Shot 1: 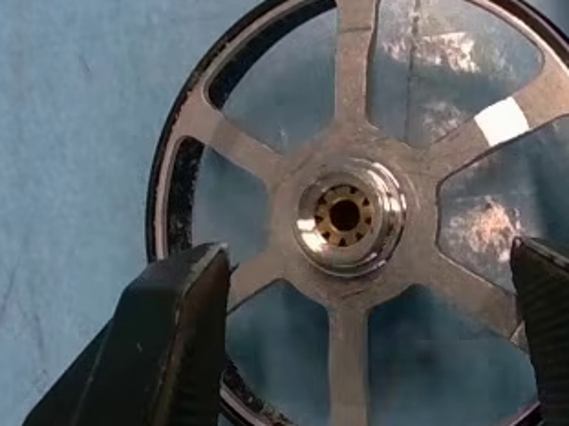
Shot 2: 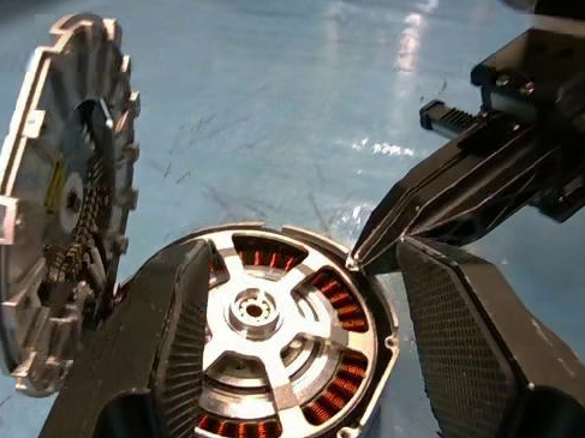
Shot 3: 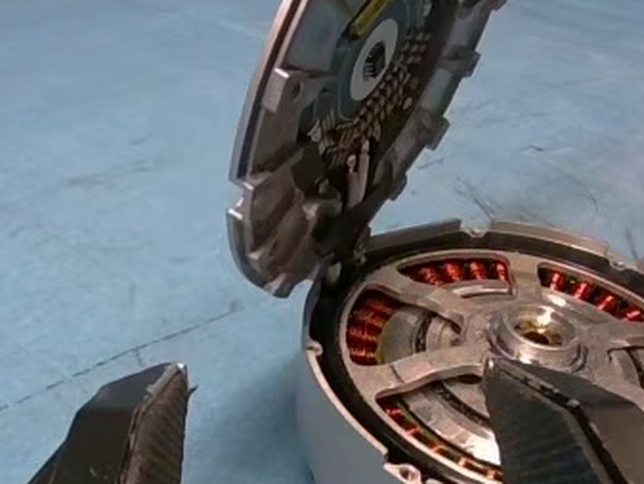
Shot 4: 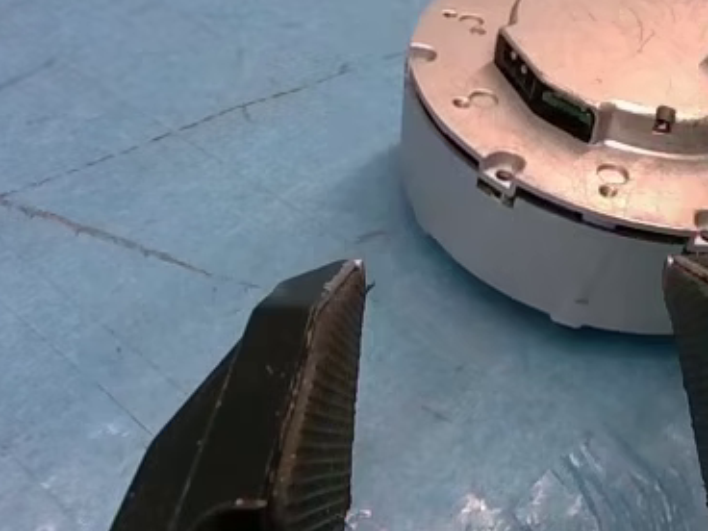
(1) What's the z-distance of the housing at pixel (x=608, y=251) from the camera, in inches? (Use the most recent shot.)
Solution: 5in
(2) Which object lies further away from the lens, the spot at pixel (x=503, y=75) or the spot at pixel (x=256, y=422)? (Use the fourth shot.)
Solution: the spot at pixel (x=503, y=75)
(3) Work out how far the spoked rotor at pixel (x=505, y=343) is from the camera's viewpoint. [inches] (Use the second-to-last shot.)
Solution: 6in
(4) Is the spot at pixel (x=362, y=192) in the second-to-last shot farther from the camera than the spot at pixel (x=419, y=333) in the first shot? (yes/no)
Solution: yes
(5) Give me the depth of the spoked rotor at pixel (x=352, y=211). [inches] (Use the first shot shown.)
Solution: 5in
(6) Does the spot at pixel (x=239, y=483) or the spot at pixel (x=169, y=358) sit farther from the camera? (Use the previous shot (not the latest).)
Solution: the spot at pixel (x=169, y=358)
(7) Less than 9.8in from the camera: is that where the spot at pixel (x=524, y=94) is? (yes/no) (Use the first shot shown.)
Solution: yes
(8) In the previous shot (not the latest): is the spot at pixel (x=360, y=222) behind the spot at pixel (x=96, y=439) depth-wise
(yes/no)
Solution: yes
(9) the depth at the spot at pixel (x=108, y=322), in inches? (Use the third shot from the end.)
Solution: 3in
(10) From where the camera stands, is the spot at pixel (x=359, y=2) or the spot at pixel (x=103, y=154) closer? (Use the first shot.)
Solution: the spot at pixel (x=359, y=2)
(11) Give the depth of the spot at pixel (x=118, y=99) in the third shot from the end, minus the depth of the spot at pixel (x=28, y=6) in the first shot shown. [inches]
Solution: -2in
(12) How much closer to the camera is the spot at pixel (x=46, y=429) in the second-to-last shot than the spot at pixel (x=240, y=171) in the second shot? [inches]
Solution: 5in
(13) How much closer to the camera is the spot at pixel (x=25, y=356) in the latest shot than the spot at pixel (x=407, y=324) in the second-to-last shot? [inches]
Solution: 1in
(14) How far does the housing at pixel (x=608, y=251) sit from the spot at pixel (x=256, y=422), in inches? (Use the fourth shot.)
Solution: 3in
